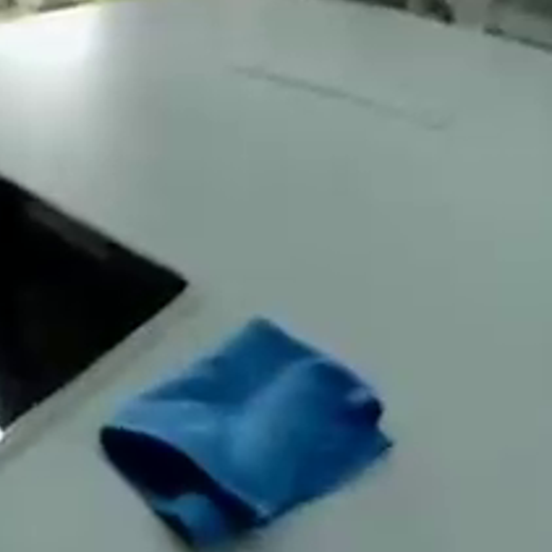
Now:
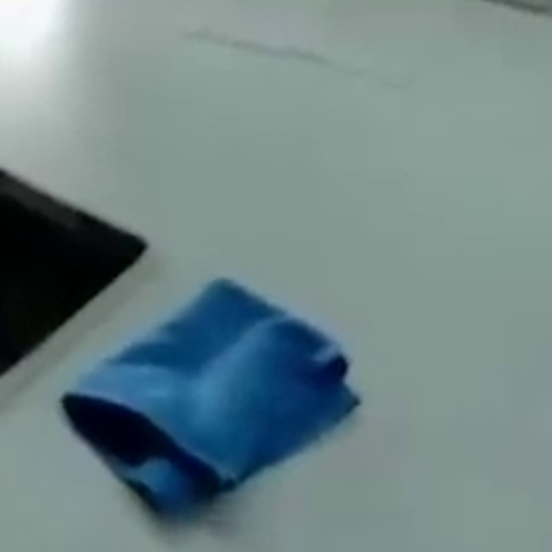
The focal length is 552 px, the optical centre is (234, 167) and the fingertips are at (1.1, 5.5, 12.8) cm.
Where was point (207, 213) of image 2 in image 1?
[245, 249]
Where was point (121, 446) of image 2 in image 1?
[156, 479]
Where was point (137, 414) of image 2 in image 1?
[175, 449]
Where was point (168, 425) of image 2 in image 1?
[206, 460]
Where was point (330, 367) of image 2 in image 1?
[365, 409]
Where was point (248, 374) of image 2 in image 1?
[286, 412]
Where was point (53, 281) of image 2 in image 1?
[76, 304]
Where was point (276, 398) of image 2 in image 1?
[313, 438]
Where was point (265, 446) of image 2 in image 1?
[302, 484]
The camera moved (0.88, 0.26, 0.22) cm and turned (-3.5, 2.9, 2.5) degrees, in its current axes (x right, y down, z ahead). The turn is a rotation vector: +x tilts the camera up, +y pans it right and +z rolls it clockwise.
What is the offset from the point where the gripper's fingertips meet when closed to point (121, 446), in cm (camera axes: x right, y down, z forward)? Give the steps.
In image 1: (156, 479)
Lens distortion: too large to triangulate
Depth: about 19.1 cm
Right of the camera: about -4.4 cm
Down from the camera: about 10.8 cm
From the fingertips = (right, down, depth) - fingertips = (-4.4, 10.8, 19.1) - (1.1, 5.5, 12.8) = (-5.5, 5.3, 6.3) cm
Would closing now pinch that exact spot? no
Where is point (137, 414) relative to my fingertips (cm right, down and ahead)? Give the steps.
In image 1: (175, 449)
Lens distortion: too large to triangulate
Depth: about 18.2 cm
Right of the camera: about -3.5 cm
Down from the camera: about 8.9 cm
From the fingertips = (right, down, depth) - fingertips = (-3.5, 8.9, 18.2) - (1.1, 5.5, 12.8) = (-4.6, 3.4, 5.4) cm
Would closing now pinch that exact spot? no
